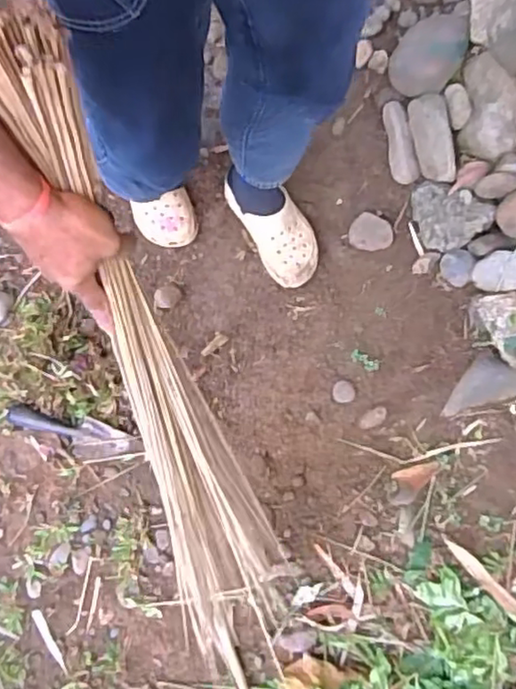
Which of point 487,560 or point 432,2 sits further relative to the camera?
point 432,2

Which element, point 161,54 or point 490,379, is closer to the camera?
point 161,54

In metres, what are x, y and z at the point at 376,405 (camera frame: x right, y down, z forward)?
(0.193, 0.098, 1.076)

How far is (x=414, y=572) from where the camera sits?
3.315ft

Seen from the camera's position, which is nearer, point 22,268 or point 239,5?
point 239,5

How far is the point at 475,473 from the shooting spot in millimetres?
1057

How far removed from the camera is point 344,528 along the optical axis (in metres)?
1.037

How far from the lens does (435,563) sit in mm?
1014

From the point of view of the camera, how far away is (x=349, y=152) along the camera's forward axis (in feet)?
3.777

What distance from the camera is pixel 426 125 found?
1090 mm

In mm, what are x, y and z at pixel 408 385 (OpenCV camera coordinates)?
(245, 64, 1075)

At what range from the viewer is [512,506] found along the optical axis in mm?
1049

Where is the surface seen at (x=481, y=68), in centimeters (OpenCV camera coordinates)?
(36.7, -45.9, 106.5)

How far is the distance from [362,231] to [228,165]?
26.5cm

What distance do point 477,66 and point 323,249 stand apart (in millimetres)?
391

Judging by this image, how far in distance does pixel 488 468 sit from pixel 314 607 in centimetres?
35.2

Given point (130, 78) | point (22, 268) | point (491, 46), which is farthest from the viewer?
point (22, 268)

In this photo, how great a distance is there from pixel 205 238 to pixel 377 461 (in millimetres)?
485

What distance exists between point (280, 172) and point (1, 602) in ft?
2.693

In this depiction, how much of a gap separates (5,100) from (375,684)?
0.918 meters

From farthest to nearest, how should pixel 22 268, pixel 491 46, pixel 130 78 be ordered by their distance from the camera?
pixel 22 268
pixel 491 46
pixel 130 78

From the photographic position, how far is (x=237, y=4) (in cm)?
63.8

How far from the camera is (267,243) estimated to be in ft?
3.583
